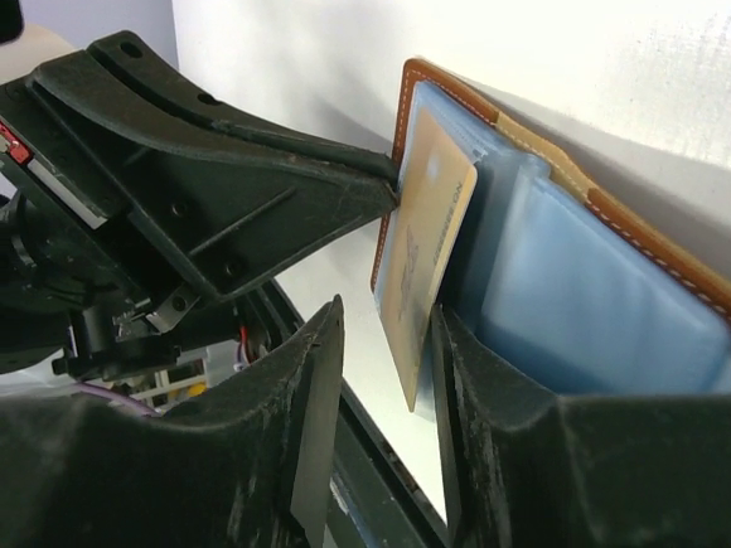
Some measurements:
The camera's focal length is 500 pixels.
- Compared with panning left, does panning the camera right carry less or more chance of the wallet seen at x=558, y=274 blocking the middle of the view?
- more
- Leave the leftmost of the two items and take the other. Which one gets taken, the wallet seen at x=558, y=274 or the tan-gold credit card seen at x=437, y=175?
- the wallet
- If each object's y is its pixel distance from the top edge of the image, which is nearer zero, the tan-gold credit card seen at x=437, y=175 or the wallet seen at x=558, y=274?
- the tan-gold credit card
- If you index the photo as a matrix with rows counted from the top, does the tan-gold credit card seen at x=437, y=175 sit in a later row than the wallet seen at x=558, y=274?
- no
